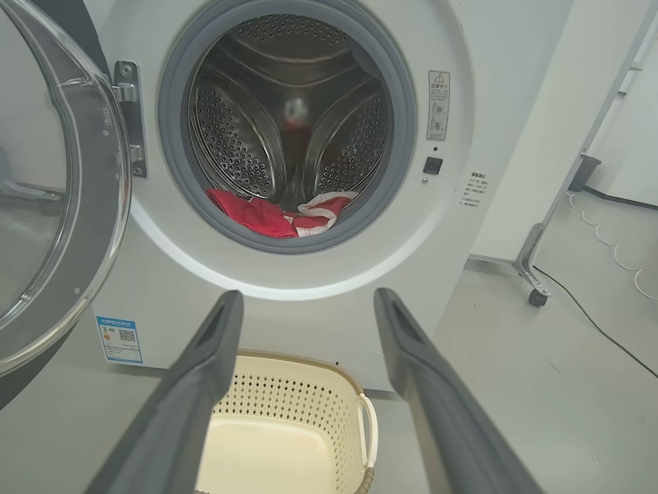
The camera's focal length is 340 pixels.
> Farther one, point (445, 388) or point (503, 230)?
Point (503, 230).
> What's the range from the camera to point (27, 161)?
About 9.2in.
> Need to know if point (143, 93) is further from the camera than point (405, 328). Yes or no?
Yes.
> Looking at this photo, what's the depth of point (432, 318)?
About 20.9in.
